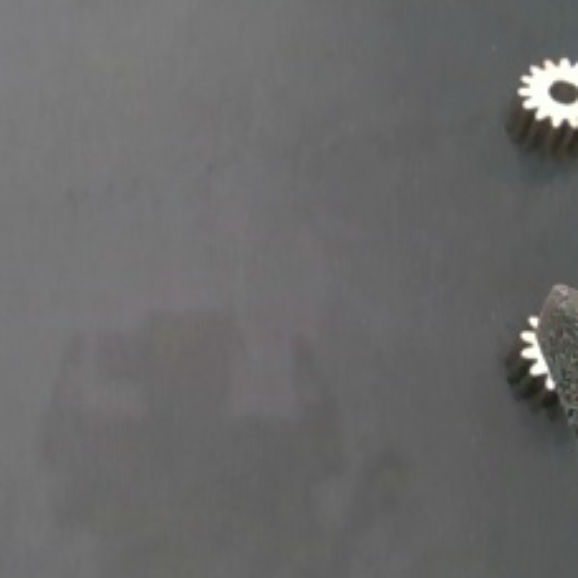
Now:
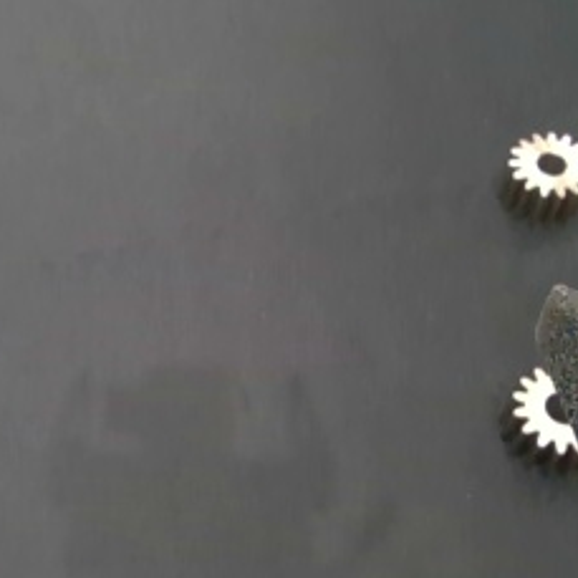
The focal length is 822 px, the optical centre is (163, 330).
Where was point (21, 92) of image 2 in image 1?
[3, 22]
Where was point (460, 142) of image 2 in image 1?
[467, 71]
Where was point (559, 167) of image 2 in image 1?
[571, 96]
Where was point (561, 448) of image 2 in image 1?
hidden
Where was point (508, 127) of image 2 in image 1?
[518, 53]
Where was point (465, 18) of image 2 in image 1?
out of view
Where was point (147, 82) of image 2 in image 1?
[136, 10]
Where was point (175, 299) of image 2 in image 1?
[167, 239]
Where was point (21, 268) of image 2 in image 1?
[6, 209]
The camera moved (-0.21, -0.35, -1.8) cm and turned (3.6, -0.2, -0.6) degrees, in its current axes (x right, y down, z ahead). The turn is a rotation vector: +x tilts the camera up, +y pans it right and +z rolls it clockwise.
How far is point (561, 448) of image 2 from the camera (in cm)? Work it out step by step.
In image 1: hidden, so can't triangulate
Depth by eye ≈ 34.8 cm
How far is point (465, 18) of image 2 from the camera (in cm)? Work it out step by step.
In image 1: out of view, so can't triangulate
Depth by eye ≈ 50.3 cm
